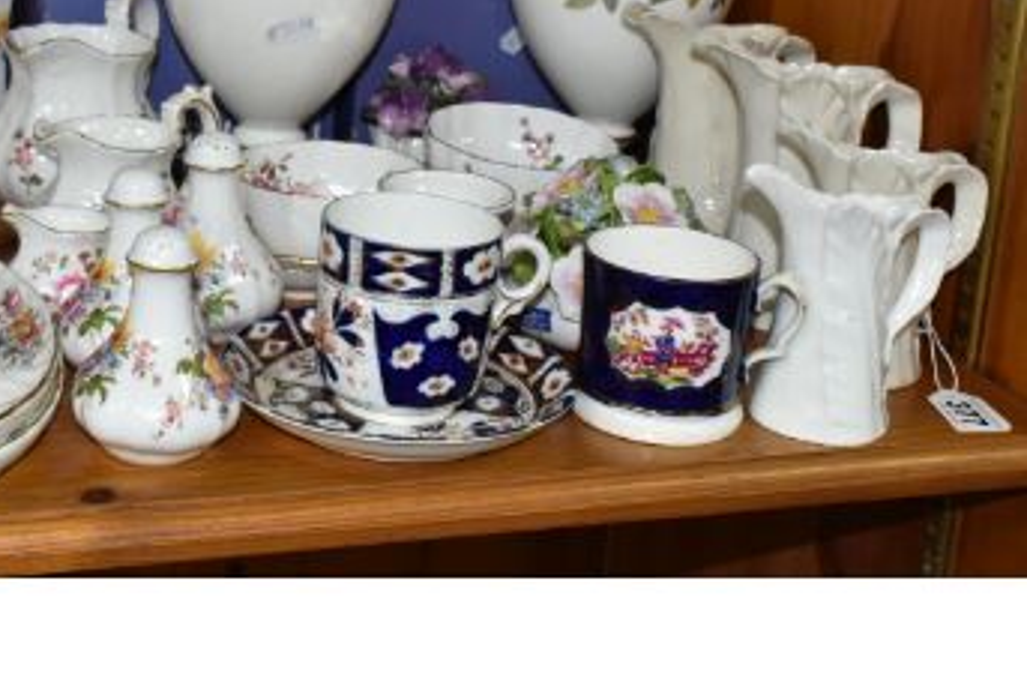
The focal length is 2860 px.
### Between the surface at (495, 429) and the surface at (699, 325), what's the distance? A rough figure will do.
0.1 meters

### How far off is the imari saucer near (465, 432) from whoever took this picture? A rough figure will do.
1.3 meters

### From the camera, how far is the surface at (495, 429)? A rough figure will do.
1.3 meters

